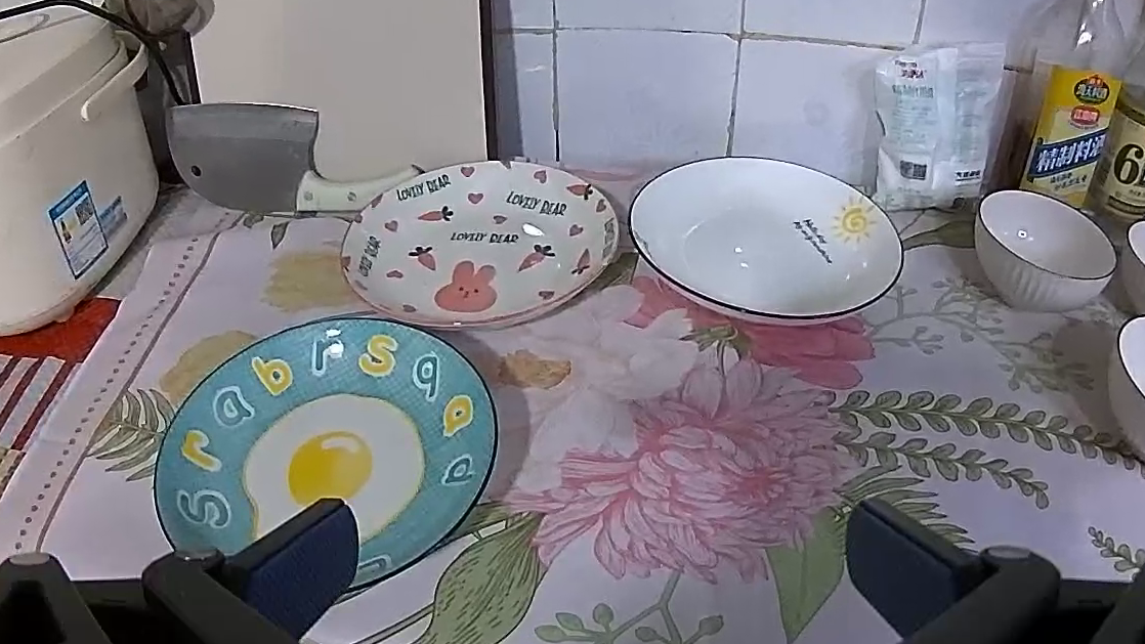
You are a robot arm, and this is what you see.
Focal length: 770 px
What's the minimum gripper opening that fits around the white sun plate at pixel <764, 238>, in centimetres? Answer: 21 cm
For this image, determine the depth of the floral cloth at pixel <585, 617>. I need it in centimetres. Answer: 36 cm
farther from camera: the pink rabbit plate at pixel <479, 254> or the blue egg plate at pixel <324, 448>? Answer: the pink rabbit plate
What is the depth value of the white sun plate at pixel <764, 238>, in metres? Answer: 0.60 m
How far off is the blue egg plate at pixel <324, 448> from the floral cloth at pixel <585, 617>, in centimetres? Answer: 19 cm
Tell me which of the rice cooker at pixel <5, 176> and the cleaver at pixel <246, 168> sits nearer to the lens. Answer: the rice cooker
